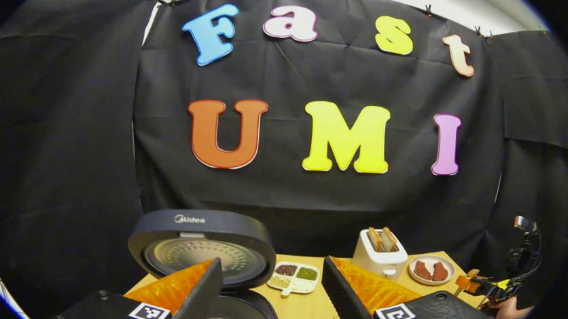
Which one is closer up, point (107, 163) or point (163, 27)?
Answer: point (107, 163)
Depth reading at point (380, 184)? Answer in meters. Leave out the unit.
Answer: 0.802
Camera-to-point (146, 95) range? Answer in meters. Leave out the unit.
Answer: 0.769
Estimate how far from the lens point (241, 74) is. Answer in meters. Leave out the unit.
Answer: 0.816
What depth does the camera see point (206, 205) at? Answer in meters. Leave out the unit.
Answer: 0.830
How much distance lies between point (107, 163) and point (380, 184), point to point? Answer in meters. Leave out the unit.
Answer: 1.094
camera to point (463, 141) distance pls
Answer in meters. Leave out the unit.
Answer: 0.693
